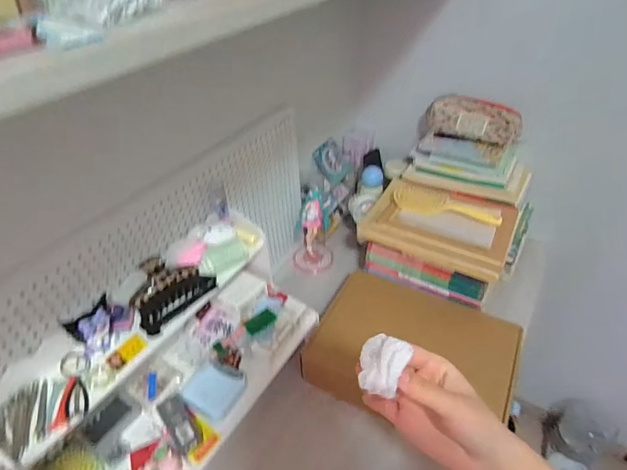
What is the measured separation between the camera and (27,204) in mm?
481

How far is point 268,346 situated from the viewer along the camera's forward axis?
27.69 inches

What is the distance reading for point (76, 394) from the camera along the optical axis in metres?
0.524

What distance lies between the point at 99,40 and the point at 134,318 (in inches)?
18.57

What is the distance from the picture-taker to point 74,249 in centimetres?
54.8

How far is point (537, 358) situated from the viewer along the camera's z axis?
1670 millimetres

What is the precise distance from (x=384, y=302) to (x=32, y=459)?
61.7 cm

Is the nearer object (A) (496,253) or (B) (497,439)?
(B) (497,439)

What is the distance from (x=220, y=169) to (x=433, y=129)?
0.542m

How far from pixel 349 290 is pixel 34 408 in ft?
1.853

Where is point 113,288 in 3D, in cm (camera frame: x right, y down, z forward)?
(-30.3, 8.1, 61.4)

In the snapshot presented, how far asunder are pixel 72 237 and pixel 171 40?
385 millimetres

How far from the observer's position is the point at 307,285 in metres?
1.028

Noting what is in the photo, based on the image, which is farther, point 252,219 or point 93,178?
point 252,219

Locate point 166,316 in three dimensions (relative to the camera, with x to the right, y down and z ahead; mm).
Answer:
(-228, 128, 629)

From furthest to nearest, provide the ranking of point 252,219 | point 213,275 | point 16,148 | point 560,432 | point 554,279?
point 554,279 > point 560,432 > point 252,219 > point 213,275 > point 16,148

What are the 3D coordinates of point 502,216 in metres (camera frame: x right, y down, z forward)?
(0.397, -0.039, 0.851)

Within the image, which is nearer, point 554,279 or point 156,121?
point 156,121

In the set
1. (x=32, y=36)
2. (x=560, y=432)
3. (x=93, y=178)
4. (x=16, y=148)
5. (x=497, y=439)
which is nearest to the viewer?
(x=32, y=36)

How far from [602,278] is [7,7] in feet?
5.280

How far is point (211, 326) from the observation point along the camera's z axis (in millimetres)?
742

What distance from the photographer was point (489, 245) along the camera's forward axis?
2.570 ft

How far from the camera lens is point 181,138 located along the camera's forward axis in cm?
63.2
